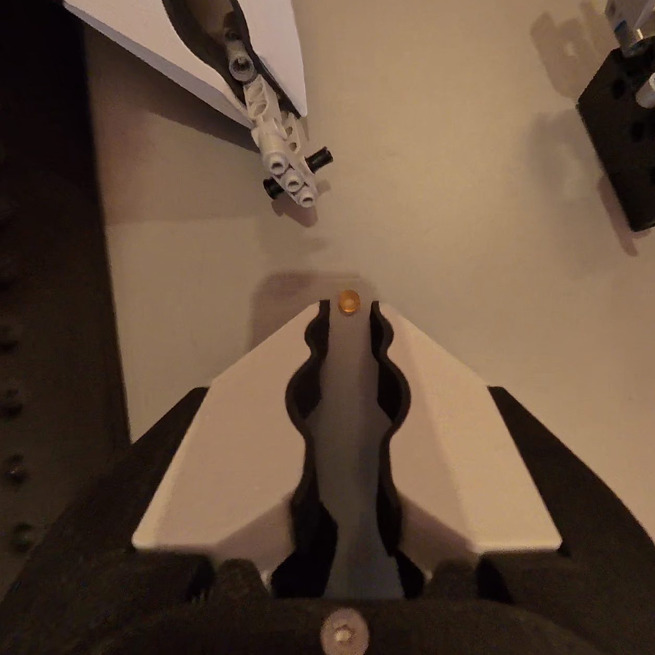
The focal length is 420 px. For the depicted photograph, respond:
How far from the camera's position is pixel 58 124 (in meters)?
0.170

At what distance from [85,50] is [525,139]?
186 millimetres

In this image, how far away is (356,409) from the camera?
0.497 feet

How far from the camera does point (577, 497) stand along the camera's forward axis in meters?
0.066

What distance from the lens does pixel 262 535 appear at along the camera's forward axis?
0.066 metres

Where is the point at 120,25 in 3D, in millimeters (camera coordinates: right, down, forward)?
(-57, -83, 124)

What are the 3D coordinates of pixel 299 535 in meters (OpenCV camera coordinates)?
(-0.005, 0.037, 0.073)

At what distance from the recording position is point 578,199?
0.155 m

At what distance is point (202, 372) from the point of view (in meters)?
0.160

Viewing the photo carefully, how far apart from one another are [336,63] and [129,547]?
183mm

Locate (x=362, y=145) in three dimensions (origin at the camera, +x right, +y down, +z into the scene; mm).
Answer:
(15, -71, 169)

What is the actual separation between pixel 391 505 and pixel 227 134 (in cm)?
15.9

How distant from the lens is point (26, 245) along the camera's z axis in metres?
0.155

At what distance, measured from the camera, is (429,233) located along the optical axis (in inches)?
6.27

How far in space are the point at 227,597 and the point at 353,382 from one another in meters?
0.102

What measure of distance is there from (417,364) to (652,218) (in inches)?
4.19

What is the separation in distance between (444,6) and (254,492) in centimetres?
19.8

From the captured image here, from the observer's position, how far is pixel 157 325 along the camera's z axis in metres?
0.165

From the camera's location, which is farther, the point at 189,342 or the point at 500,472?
the point at 189,342
